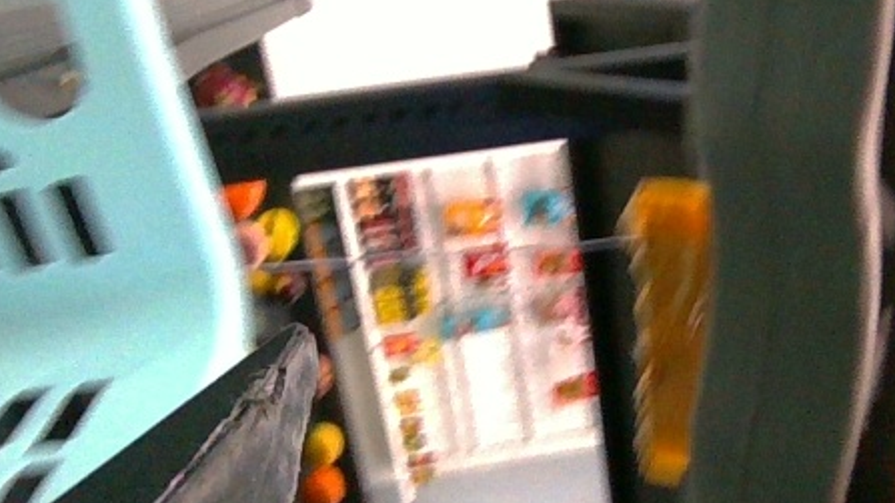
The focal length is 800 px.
How far sideways must you move the gripper to be aligned with the pale teal basket at (x=41, y=203)?
15.8 centimetres to the left
Along the approach axis only, how far from the fingertips to the pale teal basket at (x=41, y=203)?
11.9 centimetres
